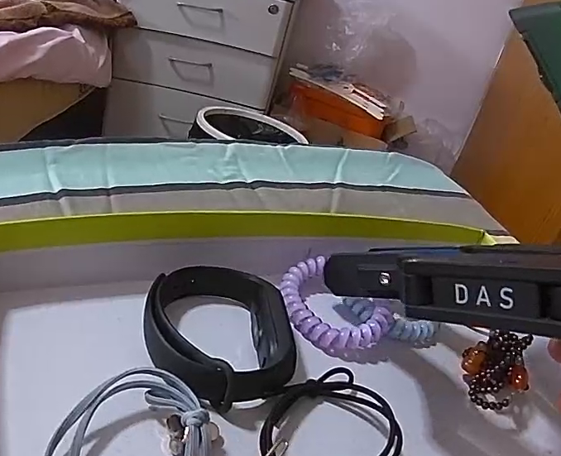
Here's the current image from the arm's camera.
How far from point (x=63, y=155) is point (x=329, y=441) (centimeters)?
I'd say 22.0 cm.

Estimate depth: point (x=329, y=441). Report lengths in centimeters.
It's 16.8 cm away.

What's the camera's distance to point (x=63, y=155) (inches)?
Somewhere near 11.1 in.

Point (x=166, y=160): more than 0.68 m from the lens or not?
no

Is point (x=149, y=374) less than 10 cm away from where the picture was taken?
no

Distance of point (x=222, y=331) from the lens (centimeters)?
19.9 cm, roughly.

